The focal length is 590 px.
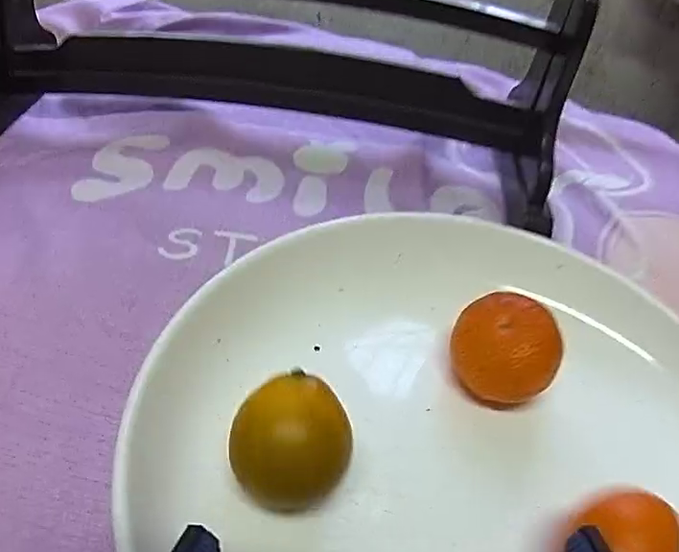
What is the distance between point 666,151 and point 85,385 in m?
0.453

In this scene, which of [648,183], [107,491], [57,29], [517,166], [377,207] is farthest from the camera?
[57,29]

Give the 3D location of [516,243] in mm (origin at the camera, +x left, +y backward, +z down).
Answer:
(-83, -271, -17)

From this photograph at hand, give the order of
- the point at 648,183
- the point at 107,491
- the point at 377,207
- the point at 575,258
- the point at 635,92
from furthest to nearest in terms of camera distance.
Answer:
the point at 635,92 → the point at 648,183 → the point at 377,207 → the point at 575,258 → the point at 107,491

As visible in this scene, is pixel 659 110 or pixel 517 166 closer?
pixel 517 166

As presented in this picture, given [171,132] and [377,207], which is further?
[171,132]

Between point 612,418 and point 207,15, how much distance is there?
1.356 ft

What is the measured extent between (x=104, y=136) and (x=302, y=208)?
14.4 centimetres

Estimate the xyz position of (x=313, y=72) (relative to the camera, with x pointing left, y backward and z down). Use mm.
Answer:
(17, -336, -121)

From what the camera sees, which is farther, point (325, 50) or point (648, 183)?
point (648, 183)

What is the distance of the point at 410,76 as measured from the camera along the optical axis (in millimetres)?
333

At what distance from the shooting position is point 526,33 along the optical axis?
0.974ft

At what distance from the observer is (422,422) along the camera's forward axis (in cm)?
21.6

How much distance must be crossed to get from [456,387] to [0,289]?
20.6cm

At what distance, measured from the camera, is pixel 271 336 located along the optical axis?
0.228m

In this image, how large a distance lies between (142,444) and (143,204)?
15.8 centimetres

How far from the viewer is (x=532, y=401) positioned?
0.232 metres

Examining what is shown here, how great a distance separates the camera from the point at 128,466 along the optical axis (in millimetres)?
156

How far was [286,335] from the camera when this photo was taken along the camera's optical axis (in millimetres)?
232

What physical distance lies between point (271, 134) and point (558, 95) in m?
0.170

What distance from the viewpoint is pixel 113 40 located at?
1.085 ft

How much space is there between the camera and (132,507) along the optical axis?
0.148 m

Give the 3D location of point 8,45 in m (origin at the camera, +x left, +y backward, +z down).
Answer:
(0.215, -0.322, -0.159)
